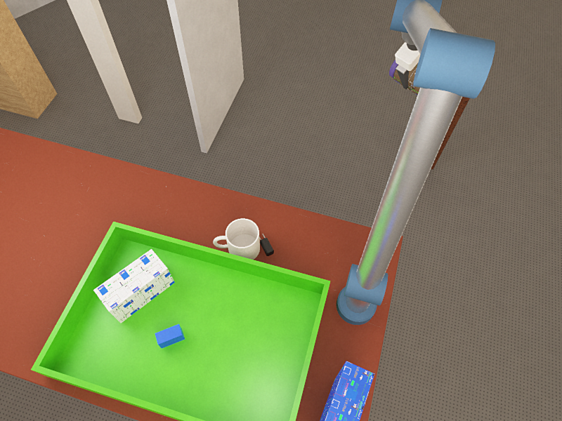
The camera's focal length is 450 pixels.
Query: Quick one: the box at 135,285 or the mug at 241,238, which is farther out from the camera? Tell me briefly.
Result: The mug is the farther one.
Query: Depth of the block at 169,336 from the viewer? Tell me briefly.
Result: Maybe 1078 mm.
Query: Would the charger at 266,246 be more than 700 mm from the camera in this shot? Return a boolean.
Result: true
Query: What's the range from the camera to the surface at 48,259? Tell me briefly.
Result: 1225 mm.
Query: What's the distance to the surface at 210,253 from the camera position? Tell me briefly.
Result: Around 1162 mm.
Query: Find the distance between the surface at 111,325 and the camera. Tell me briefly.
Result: The depth is 1131 mm.
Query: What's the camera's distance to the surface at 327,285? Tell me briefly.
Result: 1116 mm, roughly.
